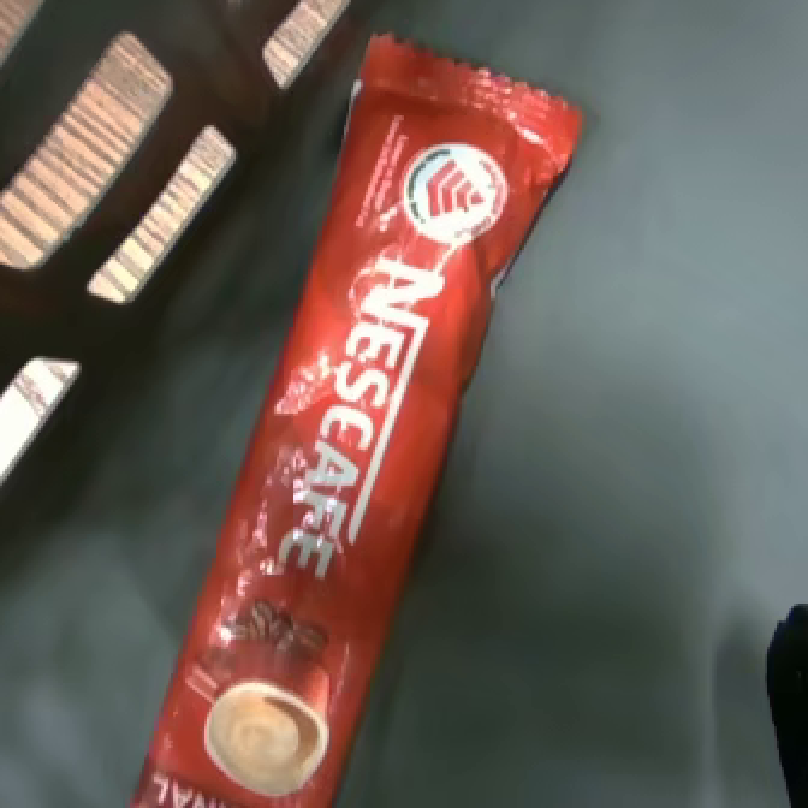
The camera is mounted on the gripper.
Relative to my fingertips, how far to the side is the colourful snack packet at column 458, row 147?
In the left-right direction, the colourful snack packet at column 458, row 147 is displaced from the claw by 13 millimetres to the right.
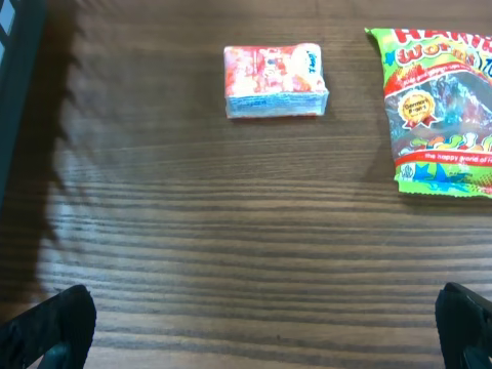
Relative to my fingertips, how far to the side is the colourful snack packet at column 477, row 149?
In the left-right direction, the colourful snack packet at column 477, row 149 is displaced from the claw by 133 millimetres to the right.
